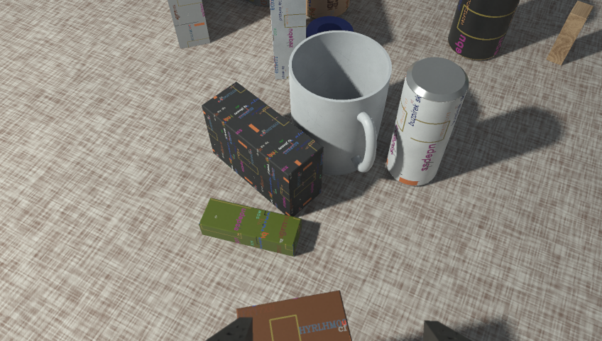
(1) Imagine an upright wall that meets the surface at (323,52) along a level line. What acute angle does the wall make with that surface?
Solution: Approximately 0 deg
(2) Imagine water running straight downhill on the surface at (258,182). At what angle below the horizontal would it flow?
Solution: Approximately 90 deg
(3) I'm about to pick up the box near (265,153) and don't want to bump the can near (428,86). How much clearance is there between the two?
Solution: Approximately 7 centimetres
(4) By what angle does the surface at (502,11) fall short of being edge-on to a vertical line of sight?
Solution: Approximately 0 deg
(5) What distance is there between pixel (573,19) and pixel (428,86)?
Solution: Approximately 28 centimetres
